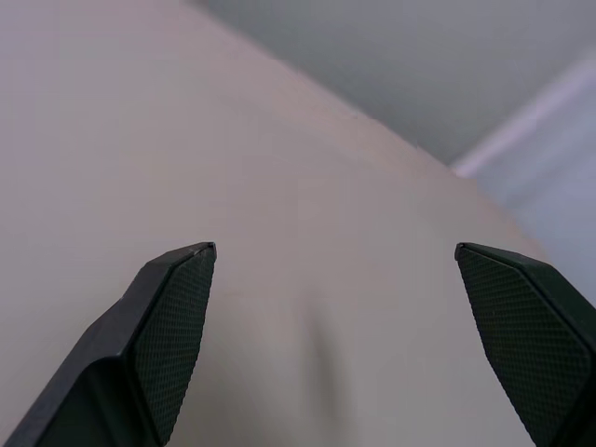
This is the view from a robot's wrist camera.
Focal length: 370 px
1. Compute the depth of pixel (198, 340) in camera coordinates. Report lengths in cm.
9 centimetres.
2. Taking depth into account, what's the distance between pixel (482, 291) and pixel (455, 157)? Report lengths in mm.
874 millimetres.
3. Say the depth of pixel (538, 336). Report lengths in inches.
3 inches.
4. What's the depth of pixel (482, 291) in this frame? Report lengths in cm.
9 centimetres.
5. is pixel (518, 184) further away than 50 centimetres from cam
Yes.
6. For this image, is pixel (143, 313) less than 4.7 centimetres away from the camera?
No.
